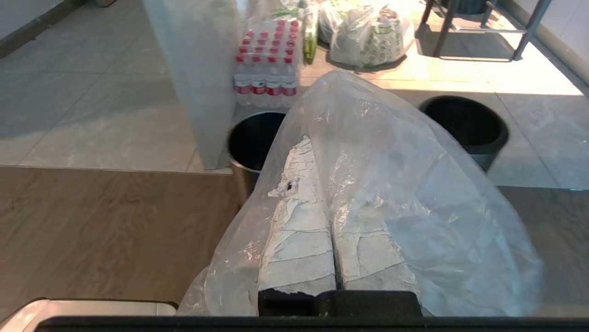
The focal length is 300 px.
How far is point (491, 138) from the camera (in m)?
0.71
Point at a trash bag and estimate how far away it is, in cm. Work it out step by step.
Position in the image: (373, 38)
Endpoints: (330, 43), (412, 26)
Size in pixels = sqrt((412 - 330)**2 + (43 - 26)**2) = 84 px
Actual size ~ 38.3 cm
Depth = focal length * actual size / size in pixels = 300 * 38.3 / 84 = 136.8 cm
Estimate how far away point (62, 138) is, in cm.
112.6
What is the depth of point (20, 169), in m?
1.02
